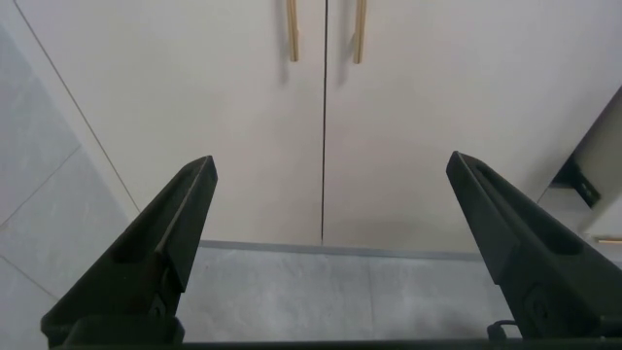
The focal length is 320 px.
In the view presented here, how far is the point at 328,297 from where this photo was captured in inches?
28.74

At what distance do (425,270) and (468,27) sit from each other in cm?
57.7

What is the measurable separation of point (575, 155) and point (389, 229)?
0.338m

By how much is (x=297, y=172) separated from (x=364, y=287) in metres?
0.369

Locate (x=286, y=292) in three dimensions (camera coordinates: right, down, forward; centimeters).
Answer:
(-5.2, 26.4, 73.7)

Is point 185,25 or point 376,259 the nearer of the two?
point 185,25

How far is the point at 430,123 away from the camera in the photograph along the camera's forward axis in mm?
464

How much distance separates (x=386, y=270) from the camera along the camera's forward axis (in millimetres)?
771

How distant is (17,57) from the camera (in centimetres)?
41.8

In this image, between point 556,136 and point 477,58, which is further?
point 556,136

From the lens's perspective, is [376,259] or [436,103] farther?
[376,259]

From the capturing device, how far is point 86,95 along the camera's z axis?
1.498 ft

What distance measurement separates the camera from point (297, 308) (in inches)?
28.04

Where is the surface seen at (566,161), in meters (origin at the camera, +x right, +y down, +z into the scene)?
(0.430, -0.028, 0.522)

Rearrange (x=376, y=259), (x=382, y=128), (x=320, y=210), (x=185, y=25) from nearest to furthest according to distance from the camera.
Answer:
(x=185, y=25) → (x=382, y=128) → (x=320, y=210) → (x=376, y=259)

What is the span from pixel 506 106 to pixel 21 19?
64.0 centimetres

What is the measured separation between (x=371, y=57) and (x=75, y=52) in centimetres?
38.5

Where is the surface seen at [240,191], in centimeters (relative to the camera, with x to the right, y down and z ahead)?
(-12.3, 2.2, 57.4)

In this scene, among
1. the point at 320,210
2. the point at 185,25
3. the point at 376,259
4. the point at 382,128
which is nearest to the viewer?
the point at 185,25

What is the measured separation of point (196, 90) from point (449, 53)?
335 millimetres

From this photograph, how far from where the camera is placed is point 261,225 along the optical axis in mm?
641

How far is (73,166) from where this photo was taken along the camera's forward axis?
51.5 centimetres

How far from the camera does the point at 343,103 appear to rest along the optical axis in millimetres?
445
